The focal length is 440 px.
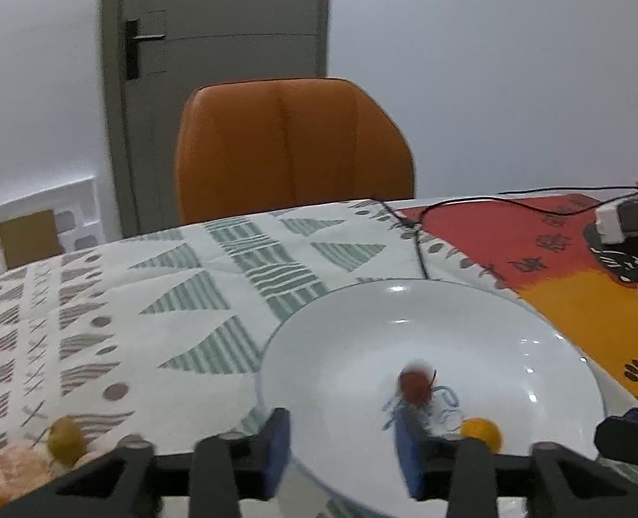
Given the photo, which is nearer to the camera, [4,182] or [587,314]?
[587,314]

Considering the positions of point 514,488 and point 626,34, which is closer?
point 514,488

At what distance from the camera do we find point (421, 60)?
3.937ft

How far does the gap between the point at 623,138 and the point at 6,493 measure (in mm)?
997

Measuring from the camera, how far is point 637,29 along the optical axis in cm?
56.8

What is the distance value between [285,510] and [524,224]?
1.722ft

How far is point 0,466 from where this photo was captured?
0.179m

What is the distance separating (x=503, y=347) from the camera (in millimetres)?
285

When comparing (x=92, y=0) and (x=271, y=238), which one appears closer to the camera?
(x=271, y=238)

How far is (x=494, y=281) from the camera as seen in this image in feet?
1.239

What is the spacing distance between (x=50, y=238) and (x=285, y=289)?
146.6 centimetres

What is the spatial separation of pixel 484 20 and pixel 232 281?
3.195 feet

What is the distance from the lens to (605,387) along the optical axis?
0.836 feet

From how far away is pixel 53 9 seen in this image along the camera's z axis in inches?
45.39

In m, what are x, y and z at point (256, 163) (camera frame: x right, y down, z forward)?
(-0.114, -0.176, 0.774)

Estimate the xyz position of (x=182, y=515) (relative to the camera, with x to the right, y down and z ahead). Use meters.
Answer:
(-0.073, 0.129, 0.187)

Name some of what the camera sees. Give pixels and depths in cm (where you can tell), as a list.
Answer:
- green fruit (66, 439): 20.6 cm
- white plate (524, 335): 28.2 cm
- dark red fruit (416, 384): 25.2 cm
- cable (421, 258)
- orange chair (291, 149): 82.8 cm
- small orange fruit (483, 432)

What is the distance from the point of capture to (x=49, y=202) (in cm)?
141.8
